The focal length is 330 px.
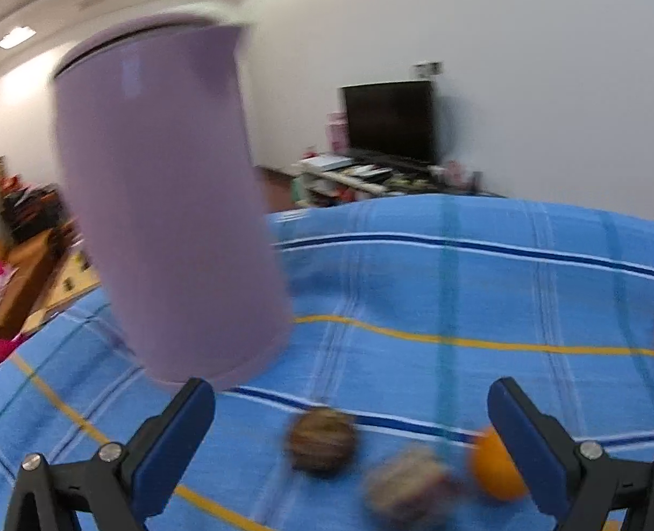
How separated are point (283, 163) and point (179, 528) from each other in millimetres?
3688

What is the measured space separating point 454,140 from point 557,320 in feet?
5.200

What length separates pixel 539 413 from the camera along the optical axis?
0.246 ft

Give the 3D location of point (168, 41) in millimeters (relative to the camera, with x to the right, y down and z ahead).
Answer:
(-78, -108, 117)

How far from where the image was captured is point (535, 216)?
242 mm

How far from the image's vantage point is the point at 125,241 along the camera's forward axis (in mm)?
153

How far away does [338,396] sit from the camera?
185mm

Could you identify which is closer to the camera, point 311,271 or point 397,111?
point 311,271

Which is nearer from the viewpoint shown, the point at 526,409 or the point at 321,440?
the point at 526,409

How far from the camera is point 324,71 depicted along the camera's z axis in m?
2.281

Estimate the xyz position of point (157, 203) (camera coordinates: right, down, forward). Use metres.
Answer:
(-0.086, -0.032, 0.149)

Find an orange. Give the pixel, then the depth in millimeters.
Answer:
(497, 468), 106 millimeters

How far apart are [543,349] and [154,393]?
27.7 cm

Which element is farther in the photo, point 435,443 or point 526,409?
point 435,443

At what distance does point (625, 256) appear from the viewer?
0.647 ft

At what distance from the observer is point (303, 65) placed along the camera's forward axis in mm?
2493

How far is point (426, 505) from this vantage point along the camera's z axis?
97mm

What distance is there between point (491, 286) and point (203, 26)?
0.252 metres
